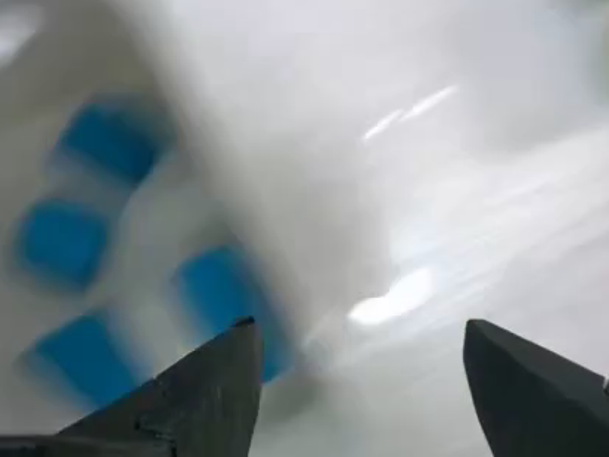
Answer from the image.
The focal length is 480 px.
- Tell me the sideways offset of the blue block at (61, 245) relative to the end effector. A rough figure will do.
- 13cm left
- Compute the distance along the gripper's forward axis from the finger tips to the blue block at (61, 245). A rough figure will do.
- ~12cm
